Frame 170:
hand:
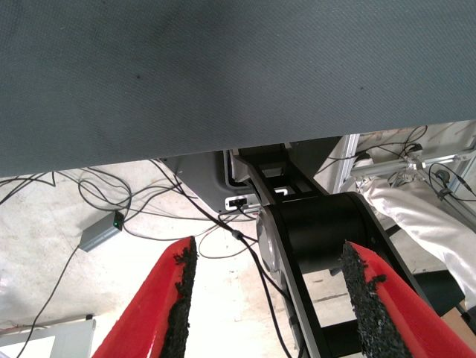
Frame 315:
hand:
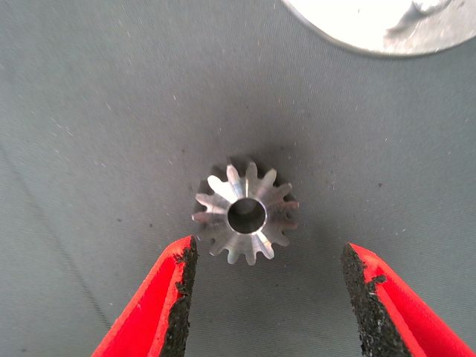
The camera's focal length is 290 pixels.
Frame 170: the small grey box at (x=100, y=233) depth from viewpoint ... 1309mm
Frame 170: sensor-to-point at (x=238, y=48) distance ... 120mm
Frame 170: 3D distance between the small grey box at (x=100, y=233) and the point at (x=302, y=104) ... 1375mm
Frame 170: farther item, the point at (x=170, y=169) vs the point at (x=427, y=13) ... the point at (x=170, y=169)
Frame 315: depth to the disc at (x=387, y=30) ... 116mm
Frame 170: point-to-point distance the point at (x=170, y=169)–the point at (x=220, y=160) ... 147mm
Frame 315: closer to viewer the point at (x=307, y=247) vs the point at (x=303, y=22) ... the point at (x=303, y=22)
